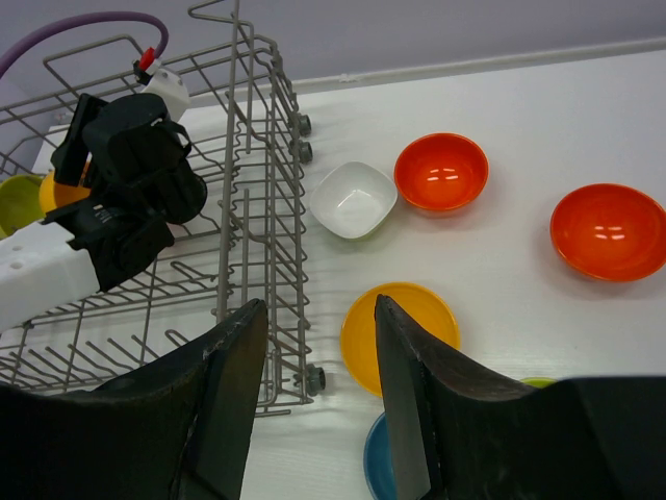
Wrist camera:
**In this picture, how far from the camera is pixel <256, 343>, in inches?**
5.1 in or so.

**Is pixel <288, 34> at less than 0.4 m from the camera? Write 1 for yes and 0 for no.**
0

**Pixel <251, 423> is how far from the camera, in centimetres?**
Pixel <251, 423> sits about 12.0 cm away.

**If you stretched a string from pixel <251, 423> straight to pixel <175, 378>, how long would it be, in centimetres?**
Around 5.2 cm.

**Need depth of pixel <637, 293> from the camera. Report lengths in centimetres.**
About 43.4 cm from the camera.

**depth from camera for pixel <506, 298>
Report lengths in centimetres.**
Estimated at 46.5 cm.

